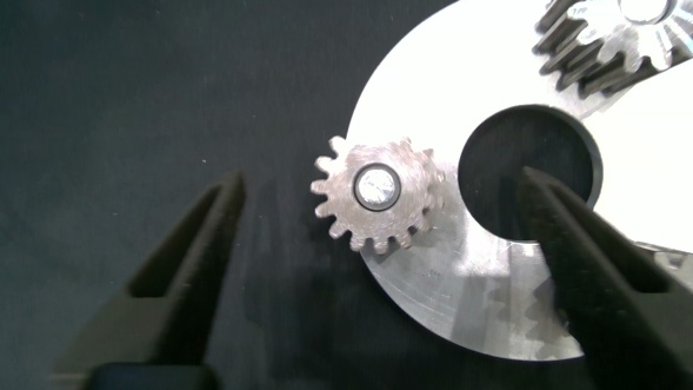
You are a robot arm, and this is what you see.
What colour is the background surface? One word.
Black

Depth check: is the surface at column 241, row 375 in front of the surface at column 498, row 249 from the camera's point of view? Yes or no?
No.

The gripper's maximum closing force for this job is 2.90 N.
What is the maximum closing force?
The maximum closing force is 2.90 N.

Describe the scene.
A round metal plate with a circular hole lies on a dark surface, with a toothed metal gear at its left edge. Another gear is partly visible at the top right. Two dark, blurry gripper fingers reach in from the bottom.

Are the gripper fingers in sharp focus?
No, the gripper fingers at the bottom of the photo are blurry.

